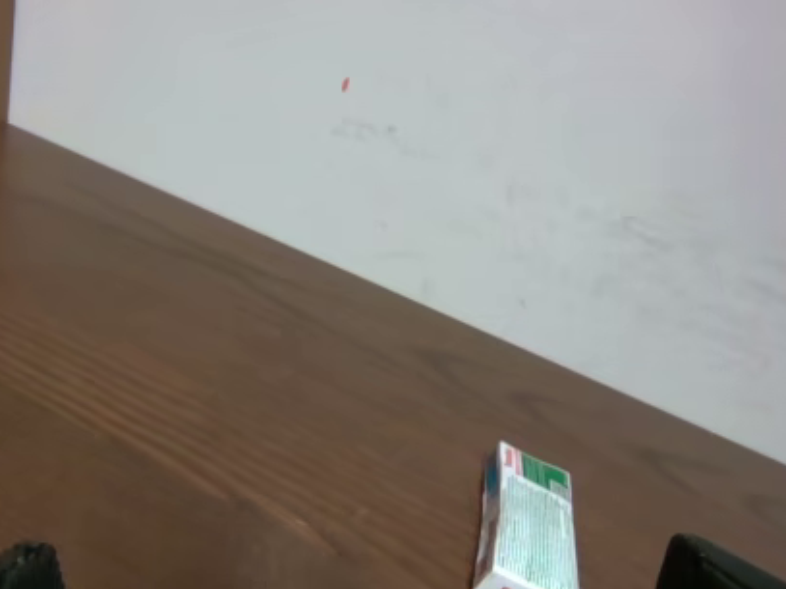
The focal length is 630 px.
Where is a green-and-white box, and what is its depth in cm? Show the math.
Position in the image: (528, 557)
Edge pixels: (482, 534), (574, 544)
Size in the image = √((574 - 482)² + (544 - 534)²) = 93 px
True size ≈ 5.2 cm
Distance from the camera = focal length × true size / size in the image = 630 × 5.2 / 93 = 35.2 cm
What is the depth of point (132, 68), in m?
0.62
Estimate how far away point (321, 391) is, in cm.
44.8
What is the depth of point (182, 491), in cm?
32.8
